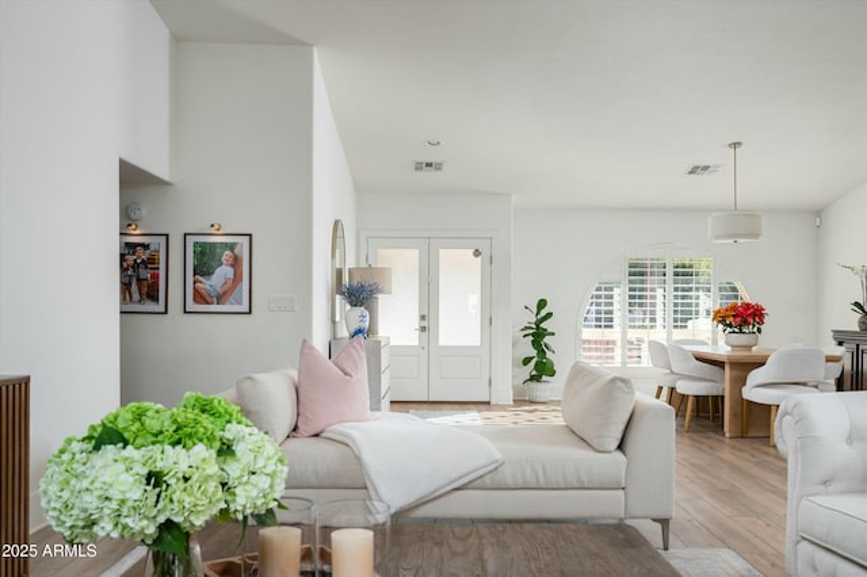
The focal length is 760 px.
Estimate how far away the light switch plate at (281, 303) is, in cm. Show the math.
Opposite edges: (268, 303), (295, 303)
Actual size ≈ 19.4 cm
Size in the image = 295 - 268 = 27 px
Distance = focal length · actual size / size in the image = 760 · 19.4 / 27 = 546.1 cm
